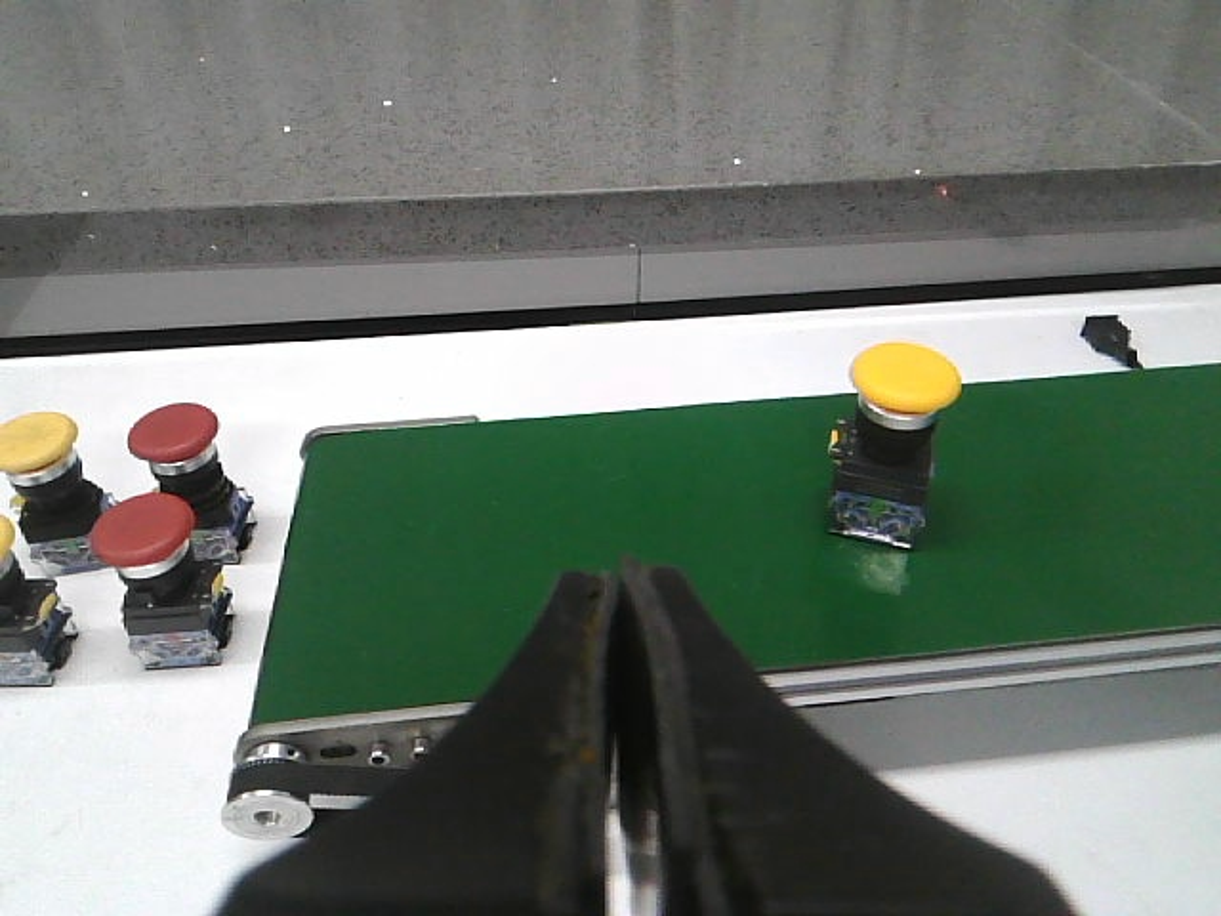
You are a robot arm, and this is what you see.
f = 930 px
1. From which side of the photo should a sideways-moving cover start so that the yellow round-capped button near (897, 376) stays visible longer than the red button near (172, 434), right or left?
left
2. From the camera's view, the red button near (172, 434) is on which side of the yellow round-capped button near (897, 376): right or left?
left
